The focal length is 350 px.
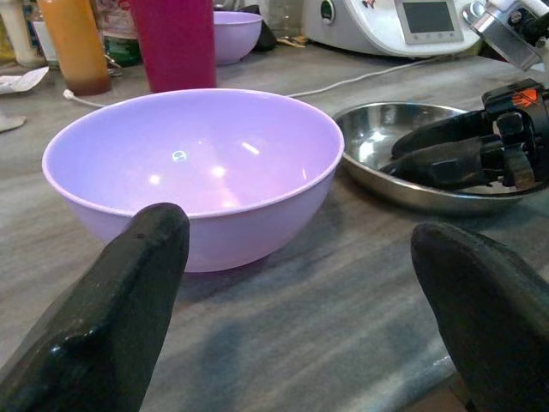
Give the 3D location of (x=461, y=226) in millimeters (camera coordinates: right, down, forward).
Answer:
(113, 12, 214)

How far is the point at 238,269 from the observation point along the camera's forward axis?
0.18 m

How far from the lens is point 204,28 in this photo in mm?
389

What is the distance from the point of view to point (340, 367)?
0.14m

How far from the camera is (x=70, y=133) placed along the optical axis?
0.18 meters

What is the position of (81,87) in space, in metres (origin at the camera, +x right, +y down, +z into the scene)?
(-0.234, -0.143, 0.410)

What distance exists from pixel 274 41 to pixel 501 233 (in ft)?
1.83

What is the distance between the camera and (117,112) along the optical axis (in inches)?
8.07

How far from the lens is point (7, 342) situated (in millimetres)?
147

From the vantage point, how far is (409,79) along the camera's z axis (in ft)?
1.63

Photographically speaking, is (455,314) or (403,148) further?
(403,148)

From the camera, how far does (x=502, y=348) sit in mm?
66

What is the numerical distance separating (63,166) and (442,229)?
0.17 metres

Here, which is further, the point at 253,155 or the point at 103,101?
the point at 103,101

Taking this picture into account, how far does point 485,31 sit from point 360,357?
216 millimetres

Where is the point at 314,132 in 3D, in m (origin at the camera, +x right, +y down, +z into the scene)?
(0.021, -0.044, 0.205)

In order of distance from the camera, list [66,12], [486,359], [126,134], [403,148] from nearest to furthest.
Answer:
[486,359]
[126,134]
[403,148]
[66,12]

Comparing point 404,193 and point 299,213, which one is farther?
point 404,193

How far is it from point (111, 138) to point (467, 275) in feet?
0.64

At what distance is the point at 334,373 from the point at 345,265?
0.201ft

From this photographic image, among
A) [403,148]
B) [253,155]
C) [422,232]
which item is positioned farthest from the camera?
[403,148]

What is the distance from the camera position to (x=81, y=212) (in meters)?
0.13
